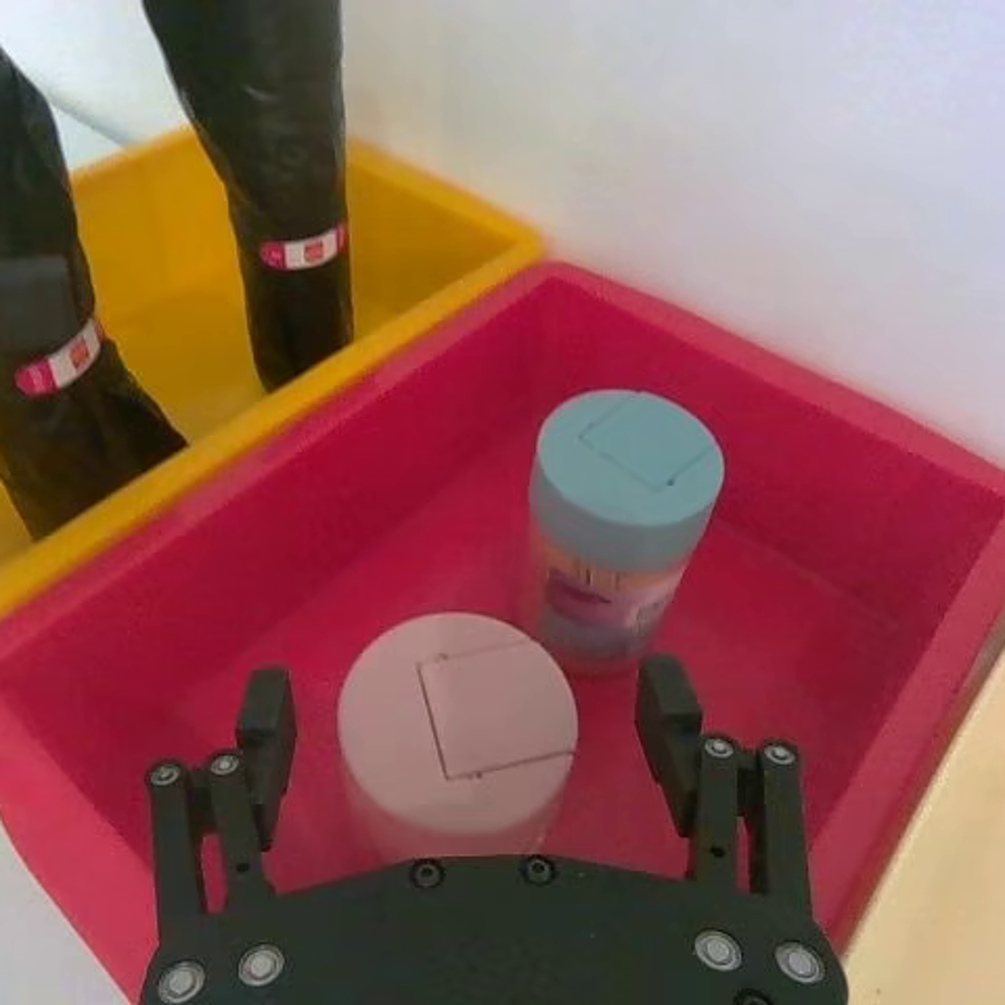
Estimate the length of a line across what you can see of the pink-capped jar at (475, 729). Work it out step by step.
Real size: about 4.8 cm
Endpoints: (338, 734), (576, 727)
Size in pixels = sqrt((576 - 338)^2 + (734 - 727)^2) = 238 px
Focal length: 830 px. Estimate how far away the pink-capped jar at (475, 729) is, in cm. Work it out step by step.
Depth = focal length * real size / size in pixels = 830 * 4.8 / 238 = 16.7 cm
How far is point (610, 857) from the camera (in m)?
0.23
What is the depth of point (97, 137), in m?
0.48
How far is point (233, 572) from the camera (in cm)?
23.9
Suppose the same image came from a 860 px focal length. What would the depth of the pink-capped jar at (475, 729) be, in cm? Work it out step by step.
Depth = focal length * real size / size in pixels = 860 * 4.8 / 238 = 17.3 cm
